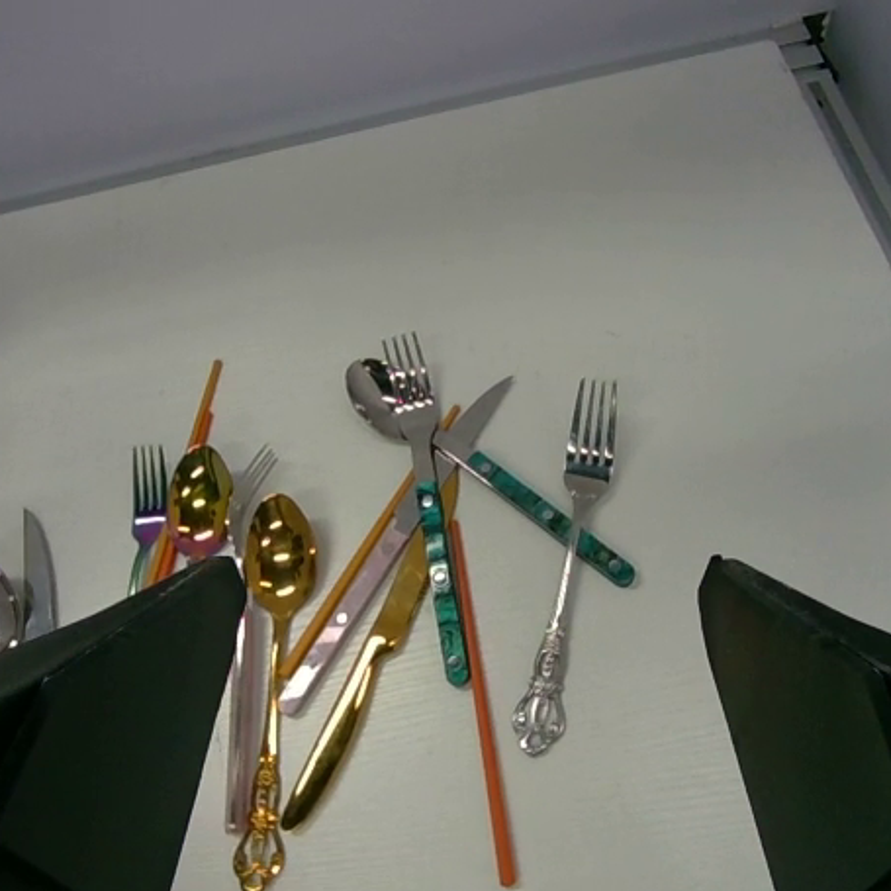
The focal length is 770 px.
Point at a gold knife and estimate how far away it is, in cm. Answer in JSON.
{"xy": [396, 617], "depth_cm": 41.5}
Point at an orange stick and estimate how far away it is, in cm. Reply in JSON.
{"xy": [500, 823], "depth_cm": 36.2}
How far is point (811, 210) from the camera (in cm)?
49.5
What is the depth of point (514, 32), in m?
0.581
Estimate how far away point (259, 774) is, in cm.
39.2
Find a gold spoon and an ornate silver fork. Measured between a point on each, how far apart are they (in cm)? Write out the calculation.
Gold spoon: at (279, 539), depth ≈ 42.4 cm
Ornate silver fork: at (539, 723), depth ≈ 38.1 cm
Gap in the image plane ≈ 16.4 cm
Depth gap = 42.4 - 38.1 = 4.3 cm
Total distance = √(gap in the image plane² + depth gap²) = √(16.4² + 4.3²) = 17.0 cm
